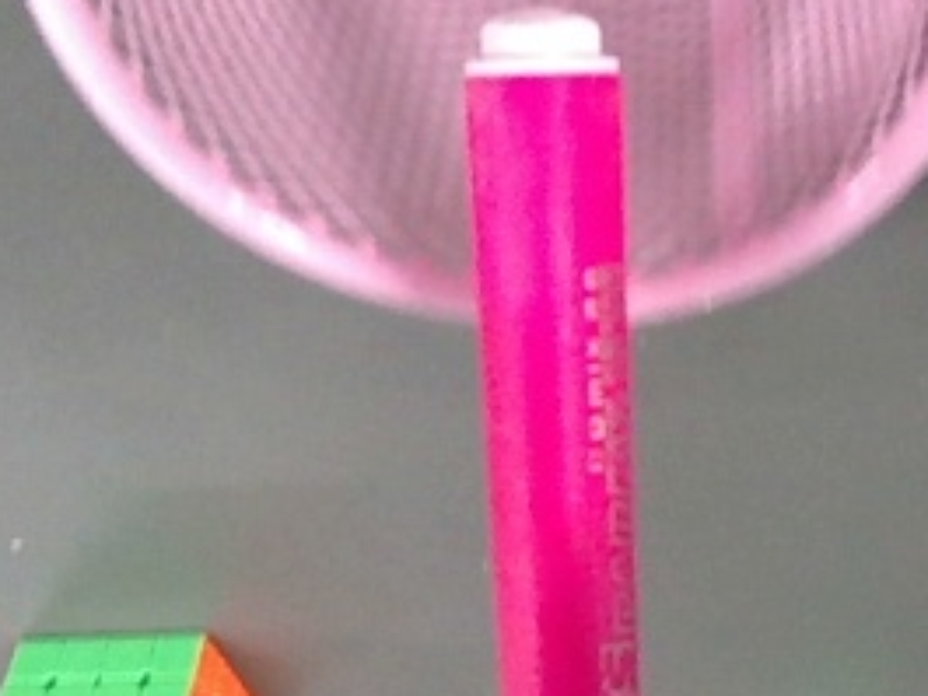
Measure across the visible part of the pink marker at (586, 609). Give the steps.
Real span ~ 1.4 cm
Opposite edges: (499, 612), (635, 608)
Span in the image = sqrt((635 - 499)**2 + (612 - 608)**2) = 136 px
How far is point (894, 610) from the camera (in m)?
0.387
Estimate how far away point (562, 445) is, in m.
0.131
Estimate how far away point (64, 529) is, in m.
0.363
